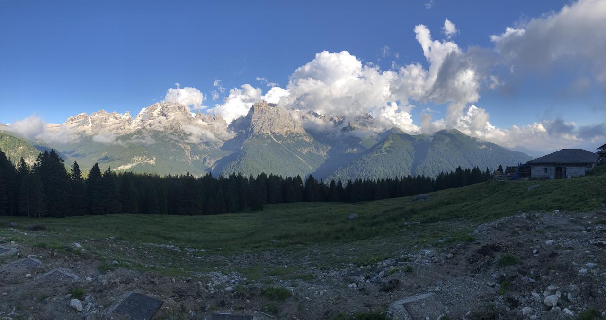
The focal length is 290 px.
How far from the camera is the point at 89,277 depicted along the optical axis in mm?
13961

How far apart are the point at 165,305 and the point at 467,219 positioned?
89.9 feet

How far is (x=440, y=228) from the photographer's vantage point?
27375 mm

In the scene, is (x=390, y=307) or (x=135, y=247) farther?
(x=135, y=247)

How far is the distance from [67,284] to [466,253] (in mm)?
20480

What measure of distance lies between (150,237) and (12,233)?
38.8 feet

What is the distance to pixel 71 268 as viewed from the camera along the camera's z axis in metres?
14.8

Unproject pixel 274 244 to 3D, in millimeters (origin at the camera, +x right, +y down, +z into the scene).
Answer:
(-3142, 9271, 31672)

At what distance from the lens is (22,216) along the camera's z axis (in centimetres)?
6012

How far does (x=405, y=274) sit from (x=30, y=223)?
174ft

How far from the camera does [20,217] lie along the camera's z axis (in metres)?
52.9

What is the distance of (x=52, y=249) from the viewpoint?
16578mm

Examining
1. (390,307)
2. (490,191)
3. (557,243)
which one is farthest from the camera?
(490,191)

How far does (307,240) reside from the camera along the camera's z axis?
32.8 metres

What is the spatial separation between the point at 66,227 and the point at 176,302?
30590 millimetres

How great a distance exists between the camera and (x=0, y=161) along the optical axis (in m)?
67.8

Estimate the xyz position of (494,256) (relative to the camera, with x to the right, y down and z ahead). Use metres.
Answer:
(10.01, 5.07, 15.12)

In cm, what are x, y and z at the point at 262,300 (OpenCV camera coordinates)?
(-192, 672, 1382)

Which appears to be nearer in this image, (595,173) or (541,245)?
(541,245)

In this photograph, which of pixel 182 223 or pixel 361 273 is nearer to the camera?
pixel 361 273

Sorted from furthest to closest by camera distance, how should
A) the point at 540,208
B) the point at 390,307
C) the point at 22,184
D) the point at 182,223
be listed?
the point at 22,184
the point at 182,223
the point at 540,208
the point at 390,307

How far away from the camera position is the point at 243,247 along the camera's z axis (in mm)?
30984

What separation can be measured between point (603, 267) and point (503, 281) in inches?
138
